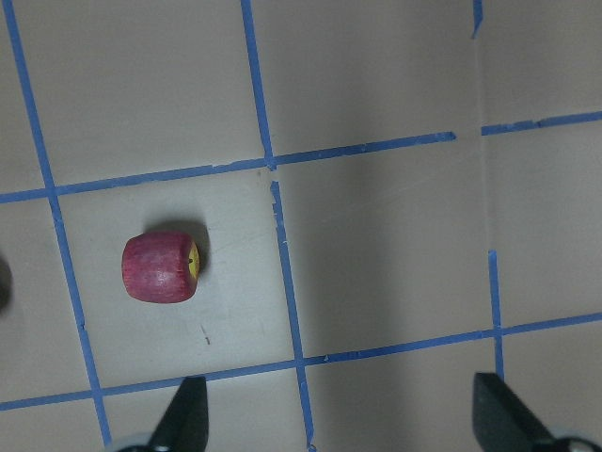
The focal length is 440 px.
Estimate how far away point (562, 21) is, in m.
0.47
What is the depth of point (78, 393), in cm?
51.1
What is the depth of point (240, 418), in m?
0.53
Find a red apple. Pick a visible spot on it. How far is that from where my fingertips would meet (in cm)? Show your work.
Where the fingertips would meet: at (337, 384), depth ≈ 16.0 cm
Red apple: at (160, 267), depth ≈ 42.3 cm
Ahead = object depth - fingertip depth = 42.3 - 16.0 = 26.3 cm
Right of the fingertips ≈ -15.1 cm
Down from the fingertips ≈ -1.9 cm
Total distance = √(ahead² + right² + down²) = √(26.3² + (-15.1)² + (-1.9)²) = 30.4 cm
